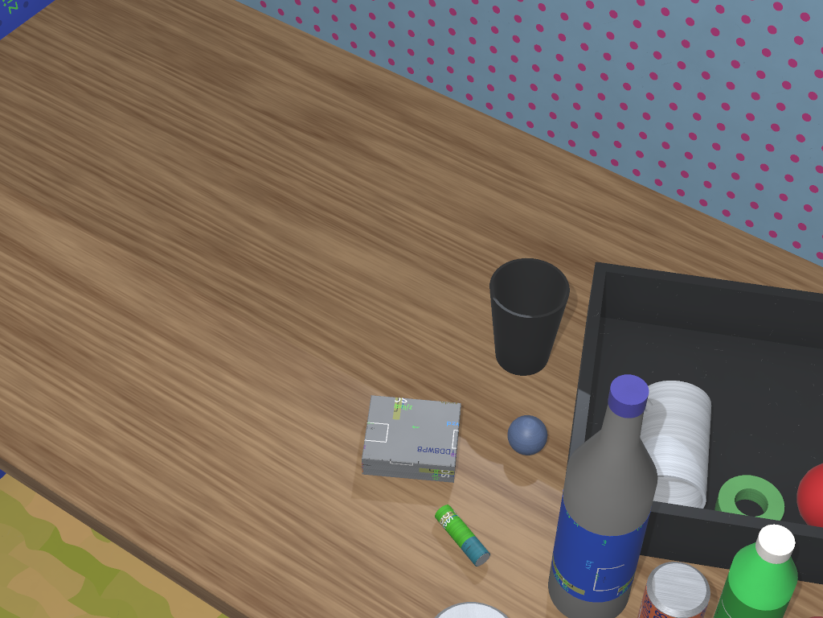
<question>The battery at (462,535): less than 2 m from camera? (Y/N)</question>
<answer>Y</answer>
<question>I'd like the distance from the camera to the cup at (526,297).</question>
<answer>1.53 m</answer>
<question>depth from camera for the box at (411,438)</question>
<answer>1.44 m</answer>
